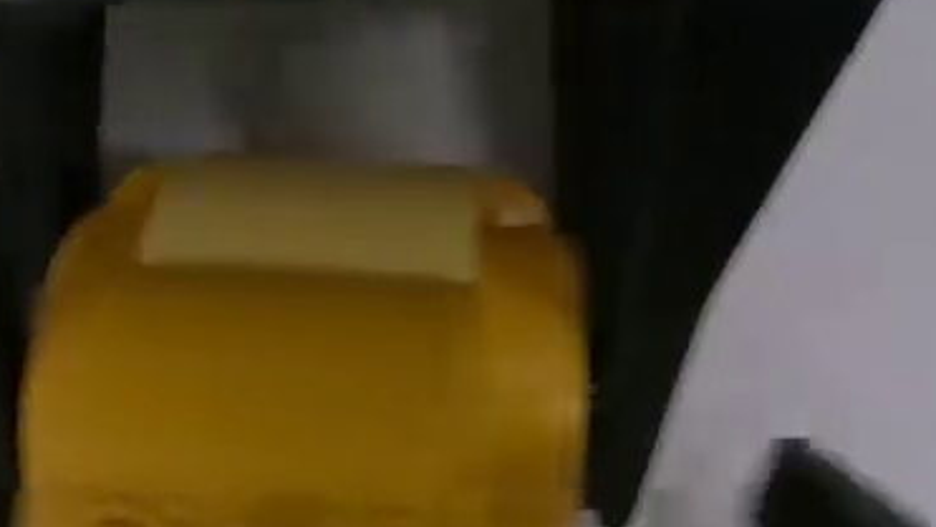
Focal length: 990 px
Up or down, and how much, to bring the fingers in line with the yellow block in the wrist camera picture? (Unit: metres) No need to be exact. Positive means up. 0.02
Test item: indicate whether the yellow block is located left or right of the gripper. left
